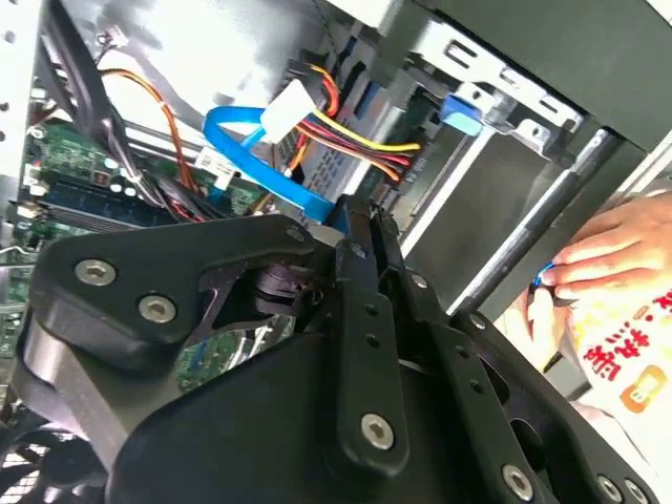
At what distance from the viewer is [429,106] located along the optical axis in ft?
0.535

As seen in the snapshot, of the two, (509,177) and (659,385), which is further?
(659,385)

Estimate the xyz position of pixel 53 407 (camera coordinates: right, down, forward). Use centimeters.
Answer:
(-5.0, 2.8, 7.3)

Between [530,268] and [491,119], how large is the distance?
76mm

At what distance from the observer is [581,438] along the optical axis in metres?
0.086

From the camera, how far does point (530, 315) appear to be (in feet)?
1.443

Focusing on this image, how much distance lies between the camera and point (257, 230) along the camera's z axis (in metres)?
0.104

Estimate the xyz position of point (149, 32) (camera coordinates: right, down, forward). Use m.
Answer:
(-0.113, -0.134, 0.253)

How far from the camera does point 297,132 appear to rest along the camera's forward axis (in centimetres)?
24.8

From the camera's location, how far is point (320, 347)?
0.084m

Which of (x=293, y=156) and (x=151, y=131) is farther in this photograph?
(x=151, y=131)

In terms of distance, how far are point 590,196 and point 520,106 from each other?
2.07 inches

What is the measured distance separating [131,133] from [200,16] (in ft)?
0.289

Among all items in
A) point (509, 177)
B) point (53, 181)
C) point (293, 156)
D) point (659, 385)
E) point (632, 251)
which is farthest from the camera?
point (659, 385)

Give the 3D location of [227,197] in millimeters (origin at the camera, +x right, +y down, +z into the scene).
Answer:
(-75, -37, 292)

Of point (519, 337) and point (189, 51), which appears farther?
point (519, 337)

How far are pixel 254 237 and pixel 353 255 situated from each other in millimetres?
30

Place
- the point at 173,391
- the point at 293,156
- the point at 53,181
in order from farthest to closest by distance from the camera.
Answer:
the point at 53,181, the point at 293,156, the point at 173,391

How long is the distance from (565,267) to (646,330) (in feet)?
0.946

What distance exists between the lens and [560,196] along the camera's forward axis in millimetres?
185

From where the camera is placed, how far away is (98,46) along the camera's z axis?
0.802 ft

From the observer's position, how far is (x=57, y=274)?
0.216ft

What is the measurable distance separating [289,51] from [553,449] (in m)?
0.270
